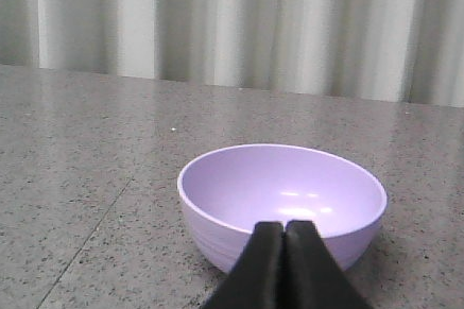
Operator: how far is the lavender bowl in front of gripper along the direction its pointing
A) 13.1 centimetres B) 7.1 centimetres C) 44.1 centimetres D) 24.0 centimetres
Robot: D
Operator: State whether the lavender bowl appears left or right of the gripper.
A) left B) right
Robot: A
